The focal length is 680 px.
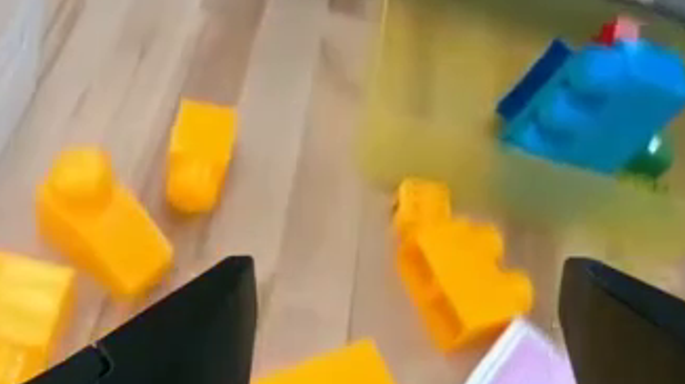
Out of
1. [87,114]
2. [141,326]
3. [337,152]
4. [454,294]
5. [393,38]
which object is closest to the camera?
[141,326]

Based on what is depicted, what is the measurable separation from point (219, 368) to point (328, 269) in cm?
29.6

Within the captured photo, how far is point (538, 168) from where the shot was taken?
15.32 inches

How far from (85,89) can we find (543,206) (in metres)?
0.29

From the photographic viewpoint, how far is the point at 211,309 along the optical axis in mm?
85

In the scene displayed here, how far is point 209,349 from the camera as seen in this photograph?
8.1cm

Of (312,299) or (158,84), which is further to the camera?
(158,84)

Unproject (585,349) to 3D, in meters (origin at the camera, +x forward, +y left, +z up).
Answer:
(0.097, -0.035, -0.022)

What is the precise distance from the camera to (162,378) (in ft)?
0.22

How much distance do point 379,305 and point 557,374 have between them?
10.1 centimetres

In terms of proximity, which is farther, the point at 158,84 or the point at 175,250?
the point at 158,84

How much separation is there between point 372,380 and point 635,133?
20.1 cm

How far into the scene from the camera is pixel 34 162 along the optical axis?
36.6 cm

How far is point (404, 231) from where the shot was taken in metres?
0.40

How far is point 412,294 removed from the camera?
0.39m

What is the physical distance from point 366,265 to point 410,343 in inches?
1.98

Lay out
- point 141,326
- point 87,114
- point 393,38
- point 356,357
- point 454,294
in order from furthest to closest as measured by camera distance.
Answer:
point 393,38 > point 87,114 > point 454,294 > point 356,357 > point 141,326

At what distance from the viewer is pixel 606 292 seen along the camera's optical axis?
0.295 feet

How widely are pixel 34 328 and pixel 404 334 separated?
0.18m

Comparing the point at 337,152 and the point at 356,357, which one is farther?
the point at 337,152

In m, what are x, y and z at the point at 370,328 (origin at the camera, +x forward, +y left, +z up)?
(0.365, -0.015, -0.073)

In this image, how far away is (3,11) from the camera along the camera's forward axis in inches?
16.54

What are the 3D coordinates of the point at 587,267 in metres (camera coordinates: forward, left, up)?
(0.099, -0.036, -0.011)
